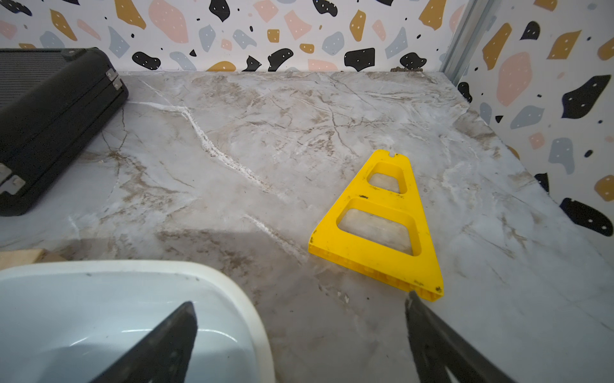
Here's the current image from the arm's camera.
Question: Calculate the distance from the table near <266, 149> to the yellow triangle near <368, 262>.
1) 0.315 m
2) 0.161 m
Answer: 2) 0.161 m

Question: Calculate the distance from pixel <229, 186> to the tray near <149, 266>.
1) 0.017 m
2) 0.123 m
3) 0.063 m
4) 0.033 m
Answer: 2) 0.123 m

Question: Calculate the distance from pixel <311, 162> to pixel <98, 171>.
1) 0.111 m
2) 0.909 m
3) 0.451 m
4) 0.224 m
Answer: 4) 0.224 m

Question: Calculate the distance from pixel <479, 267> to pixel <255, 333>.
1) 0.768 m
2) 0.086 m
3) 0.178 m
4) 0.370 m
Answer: 3) 0.178 m

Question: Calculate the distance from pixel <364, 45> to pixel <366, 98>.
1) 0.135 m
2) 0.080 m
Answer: 1) 0.135 m

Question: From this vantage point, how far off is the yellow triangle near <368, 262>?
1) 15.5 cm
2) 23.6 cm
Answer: 1) 15.5 cm

